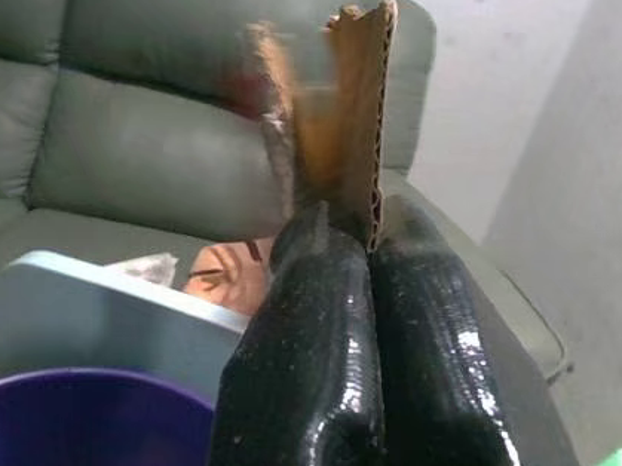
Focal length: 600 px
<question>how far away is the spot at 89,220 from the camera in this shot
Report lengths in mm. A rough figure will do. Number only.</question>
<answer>982</answer>
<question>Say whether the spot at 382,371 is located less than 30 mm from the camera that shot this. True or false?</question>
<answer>False</answer>
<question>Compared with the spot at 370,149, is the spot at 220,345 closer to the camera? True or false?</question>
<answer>False</answer>
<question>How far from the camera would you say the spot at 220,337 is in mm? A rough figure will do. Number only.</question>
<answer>503</answer>
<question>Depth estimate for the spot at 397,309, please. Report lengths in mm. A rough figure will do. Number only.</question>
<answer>69</answer>
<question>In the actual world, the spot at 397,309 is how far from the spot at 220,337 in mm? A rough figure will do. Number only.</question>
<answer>449</answer>
